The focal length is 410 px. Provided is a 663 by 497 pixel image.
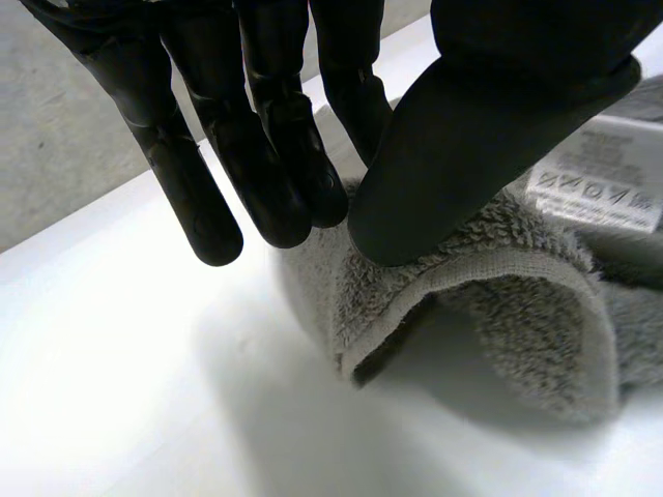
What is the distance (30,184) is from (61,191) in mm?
37

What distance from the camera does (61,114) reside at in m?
0.57

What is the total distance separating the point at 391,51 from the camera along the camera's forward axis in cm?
73.1

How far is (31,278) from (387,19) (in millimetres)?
753

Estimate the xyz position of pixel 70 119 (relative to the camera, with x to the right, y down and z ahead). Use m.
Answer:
(-0.373, -0.189, 0.575)

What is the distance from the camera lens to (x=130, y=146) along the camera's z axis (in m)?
0.63

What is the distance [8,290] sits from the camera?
48.0 cm

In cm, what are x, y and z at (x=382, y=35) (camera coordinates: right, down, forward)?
(10.0, -43.2, 80.6)

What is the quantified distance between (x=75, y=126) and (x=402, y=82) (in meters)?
0.49

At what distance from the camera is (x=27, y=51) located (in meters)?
0.53

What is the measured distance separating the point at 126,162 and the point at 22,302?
0.885ft

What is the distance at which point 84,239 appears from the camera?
53.0 centimetres

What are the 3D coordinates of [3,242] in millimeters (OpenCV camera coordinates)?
(-471, -13, 577)

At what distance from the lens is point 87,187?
0.61m

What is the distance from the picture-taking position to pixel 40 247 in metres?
0.55

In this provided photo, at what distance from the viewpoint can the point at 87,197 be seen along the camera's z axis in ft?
2.02

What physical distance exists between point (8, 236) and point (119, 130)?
0.22 m
